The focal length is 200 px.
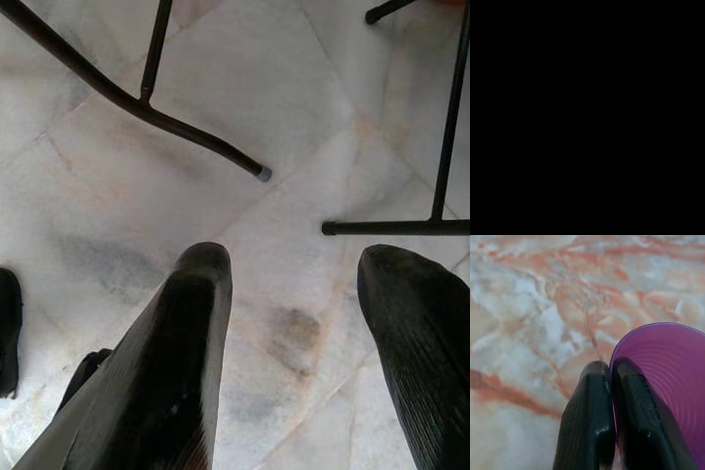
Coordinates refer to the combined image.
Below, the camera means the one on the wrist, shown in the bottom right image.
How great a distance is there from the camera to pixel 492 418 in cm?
15.3

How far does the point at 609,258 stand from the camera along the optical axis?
29.8cm

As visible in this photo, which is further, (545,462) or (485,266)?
(485,266)

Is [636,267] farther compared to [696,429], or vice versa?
[636,267]

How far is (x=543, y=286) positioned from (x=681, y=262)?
9.08 inches

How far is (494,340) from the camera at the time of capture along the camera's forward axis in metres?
0.19

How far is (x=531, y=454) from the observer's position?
14.3 centimetres

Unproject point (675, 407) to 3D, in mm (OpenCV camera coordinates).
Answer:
(56, 35, 125)

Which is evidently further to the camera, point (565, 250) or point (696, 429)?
point (565, 250)

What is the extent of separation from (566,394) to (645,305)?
154mm

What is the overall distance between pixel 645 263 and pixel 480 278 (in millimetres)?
231

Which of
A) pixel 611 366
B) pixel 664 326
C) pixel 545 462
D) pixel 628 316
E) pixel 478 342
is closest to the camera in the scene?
pixel 611 366

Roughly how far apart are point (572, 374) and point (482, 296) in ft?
0.45

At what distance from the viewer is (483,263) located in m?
0.25

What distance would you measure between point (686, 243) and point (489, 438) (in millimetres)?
424

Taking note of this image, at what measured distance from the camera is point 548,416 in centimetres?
15.9

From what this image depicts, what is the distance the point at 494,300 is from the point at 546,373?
108 mm

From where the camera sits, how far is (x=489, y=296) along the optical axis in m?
0.22

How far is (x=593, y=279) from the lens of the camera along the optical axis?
0.869 feet

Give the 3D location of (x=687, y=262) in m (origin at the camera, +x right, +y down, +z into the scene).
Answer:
(0.166, -0.149, 0.323)

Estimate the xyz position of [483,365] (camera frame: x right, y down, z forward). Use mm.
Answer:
(-91, 11, 176)

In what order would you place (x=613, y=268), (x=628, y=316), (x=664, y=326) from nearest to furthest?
(x=664, y=326)
(x=628, y=316)
(x=613, y=268)

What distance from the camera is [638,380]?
69 mm
